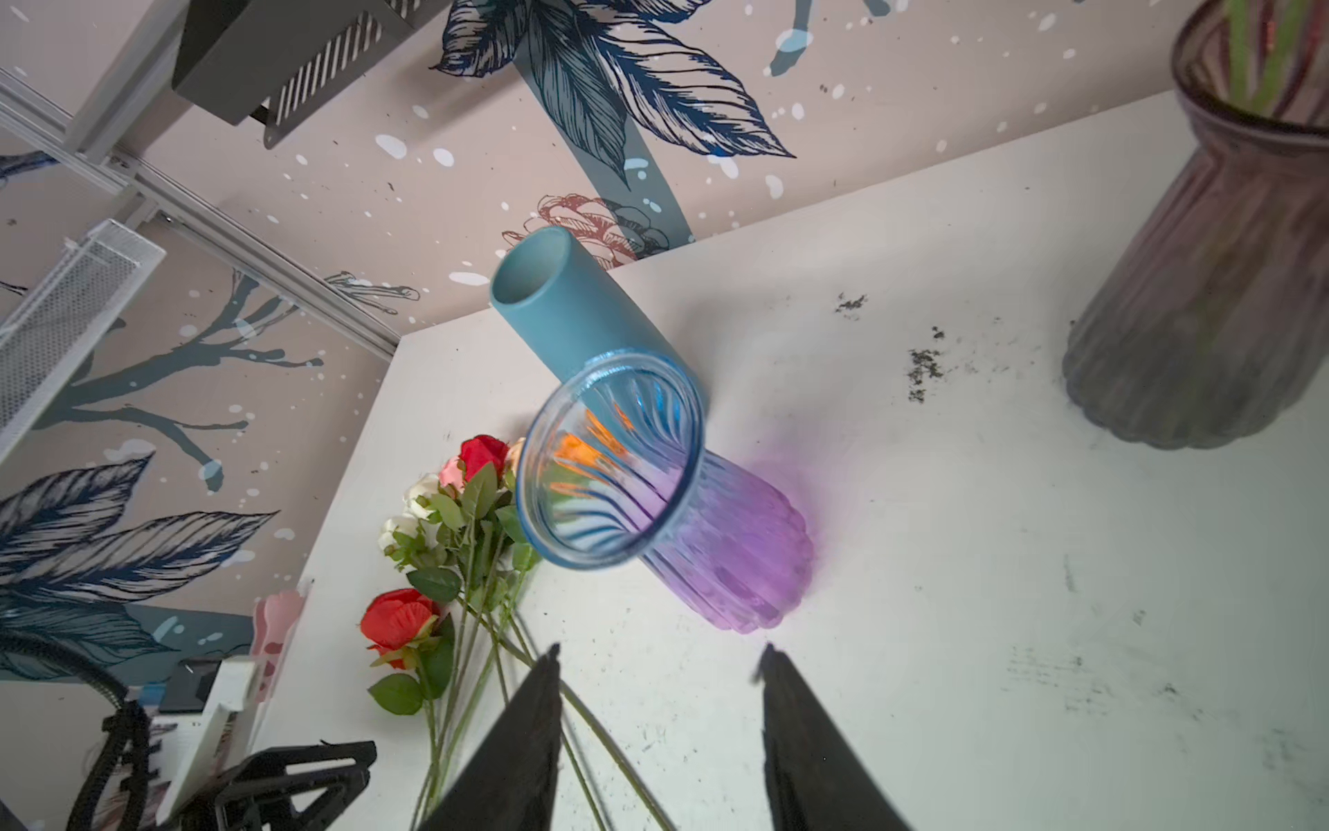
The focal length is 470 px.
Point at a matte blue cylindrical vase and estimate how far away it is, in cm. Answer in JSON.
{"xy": [556, 296], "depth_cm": 30.5}
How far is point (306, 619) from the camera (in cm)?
63.0
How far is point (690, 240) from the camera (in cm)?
60.6
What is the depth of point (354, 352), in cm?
84.9
